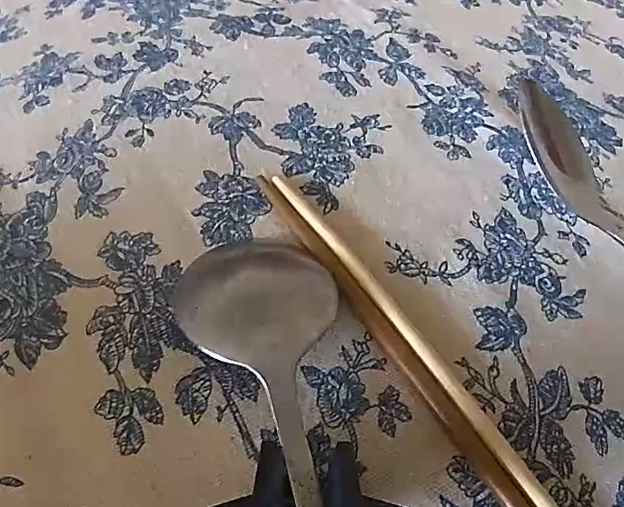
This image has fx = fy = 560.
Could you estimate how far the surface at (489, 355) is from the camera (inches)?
Approximately 5.8in.
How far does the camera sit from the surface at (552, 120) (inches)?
Approximately 5.8in.
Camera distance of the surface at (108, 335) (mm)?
Approximately 146mm.
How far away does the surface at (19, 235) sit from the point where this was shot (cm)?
Approximately 16.9cm.
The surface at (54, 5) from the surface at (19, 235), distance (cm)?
Approximately 18.5cm.
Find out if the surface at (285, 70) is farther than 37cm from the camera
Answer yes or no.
No.
